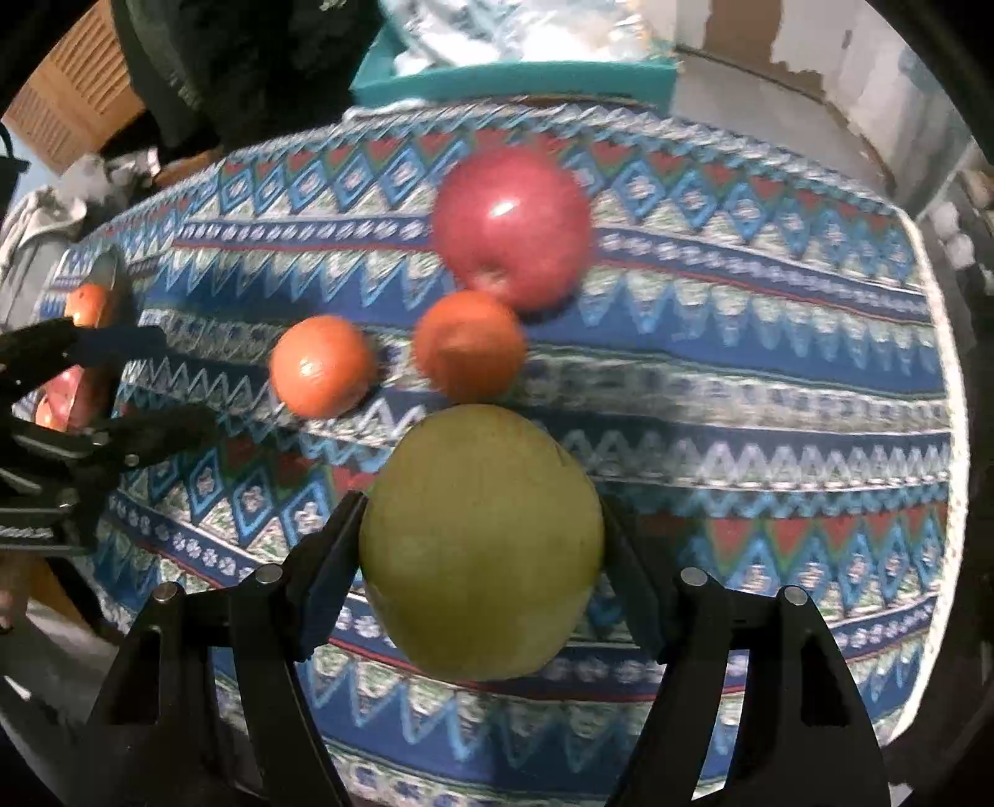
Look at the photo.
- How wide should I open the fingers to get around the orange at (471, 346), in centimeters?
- Approximately 4.3 centimeters.
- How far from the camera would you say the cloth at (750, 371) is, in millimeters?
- Estimated at 156 millimeters.
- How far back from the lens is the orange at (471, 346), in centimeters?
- Somewhere near 14.0 centimeters.
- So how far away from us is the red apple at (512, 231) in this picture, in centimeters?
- Roughly 12.9 centimeters.
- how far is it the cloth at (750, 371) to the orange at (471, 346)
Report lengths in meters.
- Close to 0.138 meters.
